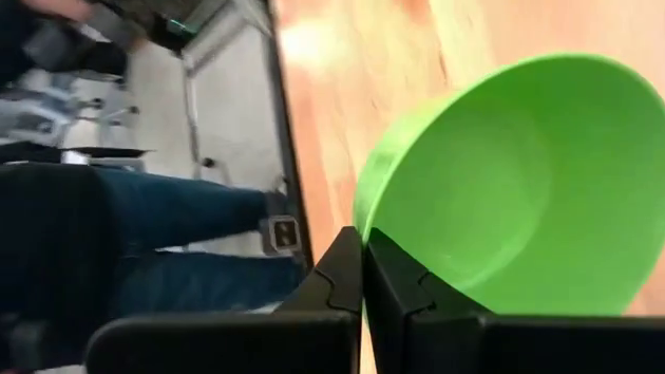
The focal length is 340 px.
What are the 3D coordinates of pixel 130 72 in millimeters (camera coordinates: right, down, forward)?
(-1779, -1008, 2982)

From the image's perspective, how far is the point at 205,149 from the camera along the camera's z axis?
215.2 cm

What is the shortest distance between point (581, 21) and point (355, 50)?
0.240m

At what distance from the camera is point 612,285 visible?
0.133m

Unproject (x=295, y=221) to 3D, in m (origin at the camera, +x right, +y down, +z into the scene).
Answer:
(-0.052, 0.048, 0.481)

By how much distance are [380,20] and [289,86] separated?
168 mm

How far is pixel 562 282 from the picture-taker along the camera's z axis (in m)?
0.145

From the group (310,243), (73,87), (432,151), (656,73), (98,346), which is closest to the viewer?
(98,346)

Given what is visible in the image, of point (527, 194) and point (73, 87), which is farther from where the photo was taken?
point (73, 87)

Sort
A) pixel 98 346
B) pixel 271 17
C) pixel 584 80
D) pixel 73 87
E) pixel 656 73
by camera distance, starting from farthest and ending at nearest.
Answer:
pixel 73 87 > pixel 271 17 > pixel 656 73 > pixel 584 80 > pixel 98 346

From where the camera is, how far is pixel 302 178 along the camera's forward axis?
0.498 metres

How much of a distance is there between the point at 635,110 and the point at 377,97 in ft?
1.045

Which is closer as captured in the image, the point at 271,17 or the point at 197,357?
the point at 197,357

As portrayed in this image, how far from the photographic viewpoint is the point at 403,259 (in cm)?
8.1

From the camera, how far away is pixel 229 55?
203.8cm

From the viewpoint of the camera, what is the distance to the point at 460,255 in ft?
0.528

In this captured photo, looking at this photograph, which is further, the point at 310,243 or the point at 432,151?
the point at 310,243

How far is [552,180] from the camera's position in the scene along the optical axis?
15.1 cm

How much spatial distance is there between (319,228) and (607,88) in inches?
15.28

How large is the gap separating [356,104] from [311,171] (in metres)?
0.113

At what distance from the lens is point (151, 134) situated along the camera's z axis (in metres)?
2.671

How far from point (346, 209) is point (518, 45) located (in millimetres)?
257

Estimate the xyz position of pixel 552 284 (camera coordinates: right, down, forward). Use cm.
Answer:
(9.5, 4.2, 14.6)
